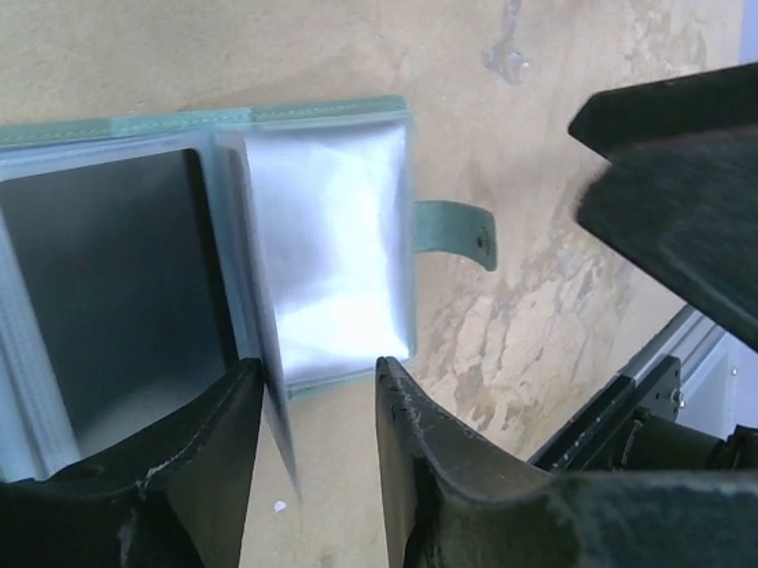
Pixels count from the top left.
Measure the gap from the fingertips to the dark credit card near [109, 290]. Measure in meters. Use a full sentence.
Distance from the claw tips to the dark credit card near [109, 290] is estimated at 0.060 meters.
